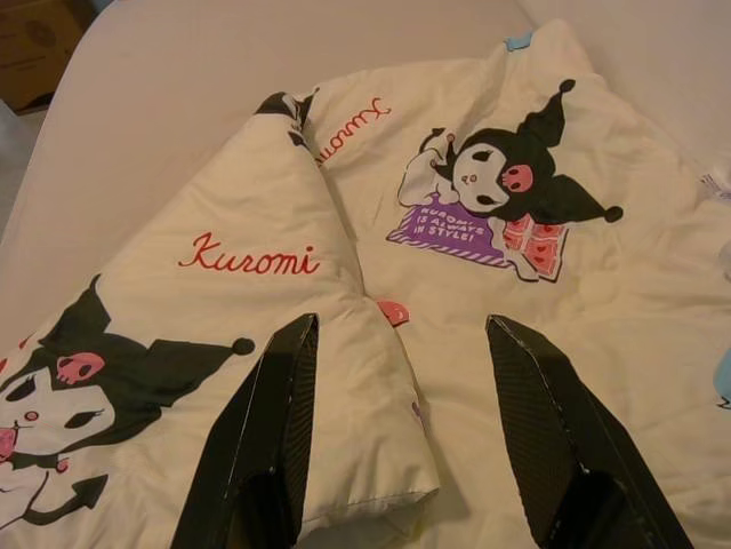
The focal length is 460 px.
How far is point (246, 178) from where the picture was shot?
1.775 ft

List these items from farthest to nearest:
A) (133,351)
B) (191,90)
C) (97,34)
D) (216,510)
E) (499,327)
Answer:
(97,34) → (191,90) → (133,351) → (499,327) → (216,510)

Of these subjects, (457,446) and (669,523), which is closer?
(669,523)

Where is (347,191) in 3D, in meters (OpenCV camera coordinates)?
(-0.024, -0.097, 0.586)

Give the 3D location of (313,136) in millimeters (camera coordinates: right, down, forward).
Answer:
(-73, -181, 638)

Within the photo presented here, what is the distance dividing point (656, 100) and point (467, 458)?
0.470 m

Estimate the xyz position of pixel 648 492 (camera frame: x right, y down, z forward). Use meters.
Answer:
(0.040, 0.032, 0.066)

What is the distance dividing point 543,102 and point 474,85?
100mm

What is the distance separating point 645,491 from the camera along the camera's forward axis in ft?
0.216

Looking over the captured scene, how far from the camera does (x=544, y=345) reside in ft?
0.304

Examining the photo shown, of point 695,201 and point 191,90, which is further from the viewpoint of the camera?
point 191,90

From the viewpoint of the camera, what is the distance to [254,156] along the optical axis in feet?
1.833

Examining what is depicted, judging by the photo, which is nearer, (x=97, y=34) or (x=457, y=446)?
(x=457, y=446)

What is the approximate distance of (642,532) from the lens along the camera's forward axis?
6.2cm

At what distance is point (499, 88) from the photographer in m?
0.638

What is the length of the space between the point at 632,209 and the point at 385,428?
348 mm

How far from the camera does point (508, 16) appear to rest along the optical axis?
853mm

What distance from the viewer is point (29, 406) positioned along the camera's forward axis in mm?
378

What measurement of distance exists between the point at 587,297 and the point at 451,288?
0.416 feet

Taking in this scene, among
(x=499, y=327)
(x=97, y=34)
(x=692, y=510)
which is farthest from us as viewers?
(x=97, y=34)

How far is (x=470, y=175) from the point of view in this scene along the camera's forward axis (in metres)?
0.569

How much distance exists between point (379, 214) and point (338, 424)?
0.286 metres

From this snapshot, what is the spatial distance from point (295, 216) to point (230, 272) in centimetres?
9.1
